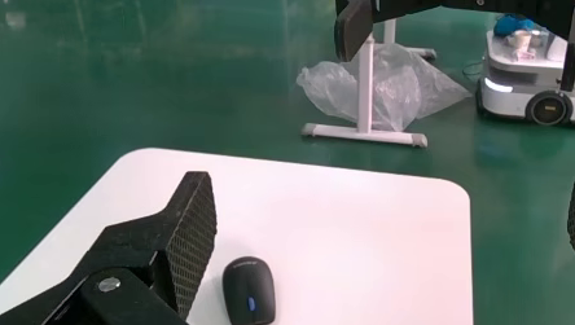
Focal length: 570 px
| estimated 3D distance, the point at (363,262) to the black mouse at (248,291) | 177 mm. |
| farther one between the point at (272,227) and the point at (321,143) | The point at (321,143). |
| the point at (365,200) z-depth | 854 mm. |
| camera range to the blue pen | Not found. |
